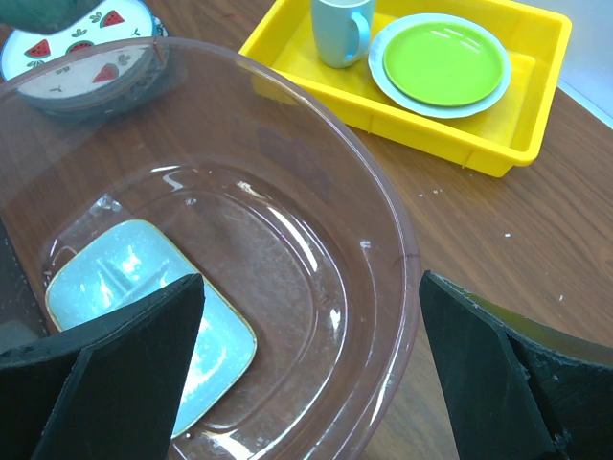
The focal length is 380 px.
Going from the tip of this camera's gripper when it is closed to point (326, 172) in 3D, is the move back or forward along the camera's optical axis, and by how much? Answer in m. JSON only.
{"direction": "forward", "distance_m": 0.203}

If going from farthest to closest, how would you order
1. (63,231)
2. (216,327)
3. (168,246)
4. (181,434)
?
(63,231), (168,246), (216,327), (181,434)

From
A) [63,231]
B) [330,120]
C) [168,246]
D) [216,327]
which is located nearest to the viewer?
[330,120]

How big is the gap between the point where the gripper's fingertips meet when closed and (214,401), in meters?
0.25

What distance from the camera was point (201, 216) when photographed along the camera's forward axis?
1.472ft

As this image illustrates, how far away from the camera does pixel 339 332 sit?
1.289 feet

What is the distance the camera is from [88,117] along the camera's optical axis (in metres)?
0.39

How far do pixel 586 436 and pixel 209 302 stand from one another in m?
0.36

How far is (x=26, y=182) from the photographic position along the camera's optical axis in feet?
1.29

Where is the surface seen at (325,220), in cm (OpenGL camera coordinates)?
(1.2, 1.7, -42.1)

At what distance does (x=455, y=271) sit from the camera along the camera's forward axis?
0.42m

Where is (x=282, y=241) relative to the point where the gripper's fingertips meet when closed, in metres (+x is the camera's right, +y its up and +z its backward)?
(-0.035, 0.011, -0.284)

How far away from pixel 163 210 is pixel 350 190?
0.25 meters

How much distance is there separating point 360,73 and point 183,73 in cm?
26.4

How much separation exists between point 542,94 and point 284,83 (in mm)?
321

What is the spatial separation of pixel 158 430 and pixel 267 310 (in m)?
0.30

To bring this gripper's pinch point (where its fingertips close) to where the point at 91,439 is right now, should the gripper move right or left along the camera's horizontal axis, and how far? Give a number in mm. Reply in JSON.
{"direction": "left", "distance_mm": 44}

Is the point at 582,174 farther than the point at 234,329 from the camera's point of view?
Yes

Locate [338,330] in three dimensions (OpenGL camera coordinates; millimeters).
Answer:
(26, -98, -394)

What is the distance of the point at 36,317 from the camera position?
40.3 centimetres

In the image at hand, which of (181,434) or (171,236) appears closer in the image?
(181,434)

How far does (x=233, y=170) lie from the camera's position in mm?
468

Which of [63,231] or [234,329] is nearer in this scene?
[234,329]

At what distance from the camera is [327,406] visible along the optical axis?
366 mm

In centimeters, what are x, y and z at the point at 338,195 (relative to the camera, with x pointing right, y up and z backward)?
(2.3, 3.8, -35.3)

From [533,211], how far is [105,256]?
49.0cm

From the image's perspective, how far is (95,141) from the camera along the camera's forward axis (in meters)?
0.41
